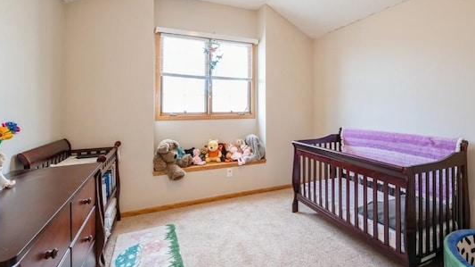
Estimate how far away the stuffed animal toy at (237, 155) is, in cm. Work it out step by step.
Endpoints: (229, 146), (243, 164)
Actual size ≈ 29.7 cm
Size in the image = √((243 − 229)² + (164 − 146)²) = 23 px
Focal length ≈ 230 px
Distance = focal length × actual size ÷ size in the image = 230 × 29.7 ÷ 23 = 297.0 cm
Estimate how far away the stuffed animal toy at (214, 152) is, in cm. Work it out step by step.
Endpoints: (213, 139), (213, 162)
Actual size ≈ 29.4 cm
Size in the image = 162 − 139 = 23 px
Distance = focal length × actual size ÷ size in the image = 230 × 29.4 ÷ 23 = 294.0 cm
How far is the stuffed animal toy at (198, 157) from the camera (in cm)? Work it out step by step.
Endpoints: (198, 148), (198, 165)
Actual size ≈ 21.0 cm
Size in the image = 165 − 148 = 17 px
Distance = focal length × actual size ÷ size in the image = 230 × 21.0 ÷ 17 = 284.1 cm
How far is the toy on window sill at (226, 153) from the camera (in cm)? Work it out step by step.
Endpoints: (224, 142), (225, 161)
Actual size ≈ 25.4 cm
Size in the image = √((225 − 224)² + (161 − 142)²) = 19 px
Distance = focal length × actual size ÷ size in the image = 230 × 25.4 ÷ 19 = 307.5 cm
